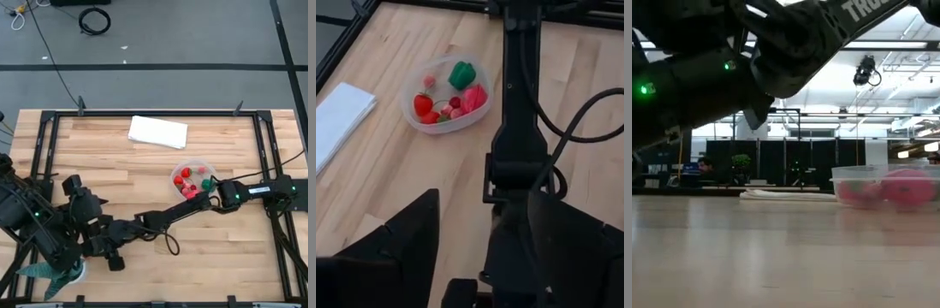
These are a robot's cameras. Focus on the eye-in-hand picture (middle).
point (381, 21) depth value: 71.0 centimeters
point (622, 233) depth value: 7.1 centimeters
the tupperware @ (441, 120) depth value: 50.1 centimeters
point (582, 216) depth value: 8.2 centimeters
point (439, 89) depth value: 58.4 centimeters
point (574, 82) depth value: 56.1 centimeters
